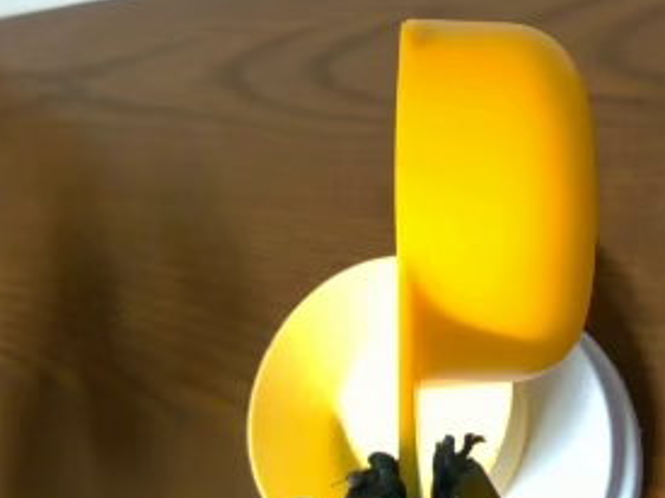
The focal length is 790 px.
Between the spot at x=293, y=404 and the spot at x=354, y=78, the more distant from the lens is the spot at x=354, y=78.
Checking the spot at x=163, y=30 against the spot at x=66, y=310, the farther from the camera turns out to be the spot at x=163, y=30.
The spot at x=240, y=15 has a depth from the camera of 61.7 cm.
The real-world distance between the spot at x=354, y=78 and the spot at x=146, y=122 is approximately 19.2 cm.
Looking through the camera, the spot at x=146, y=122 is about 62.2 cm away.
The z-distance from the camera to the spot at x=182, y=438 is 46.0 cm.
